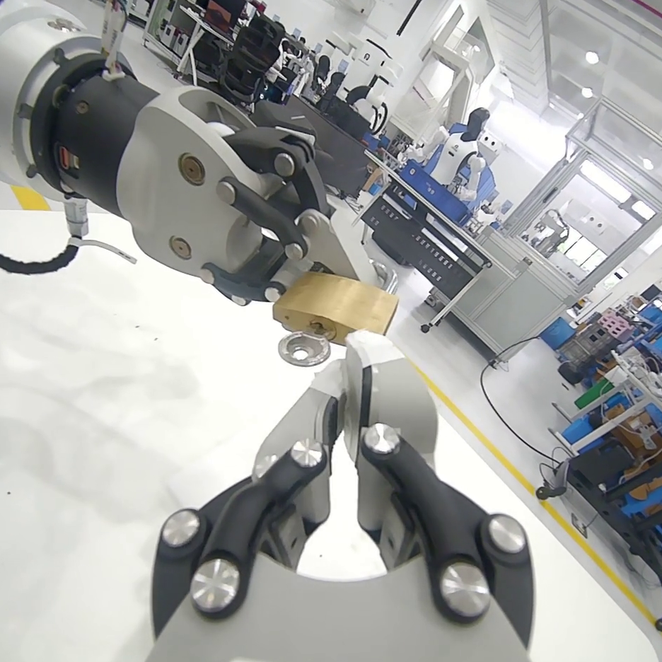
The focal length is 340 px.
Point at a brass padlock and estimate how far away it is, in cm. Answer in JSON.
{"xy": [336, 305], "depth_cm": 17.2}
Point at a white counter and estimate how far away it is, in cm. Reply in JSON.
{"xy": [15, 439], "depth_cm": 23.8}
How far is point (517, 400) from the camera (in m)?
2.88
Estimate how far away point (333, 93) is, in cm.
417.9
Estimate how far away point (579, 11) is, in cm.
384.0
